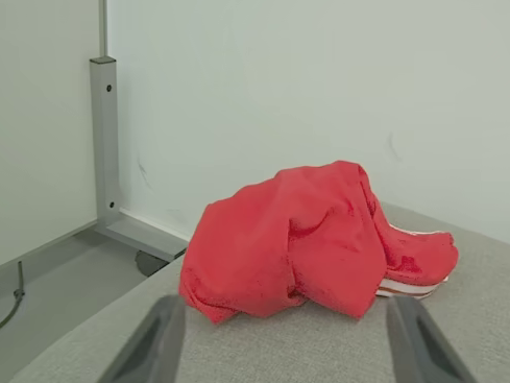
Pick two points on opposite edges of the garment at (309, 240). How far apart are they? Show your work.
Physical size ≈ 20.8 cm
Opposite edges: (188, 244), (450, 236)
Size in pixels = √((450 - 188)² + (244 - 236)²) = 262 px
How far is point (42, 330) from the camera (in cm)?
81.2
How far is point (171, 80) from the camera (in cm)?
82.9
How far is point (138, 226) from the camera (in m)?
0.96
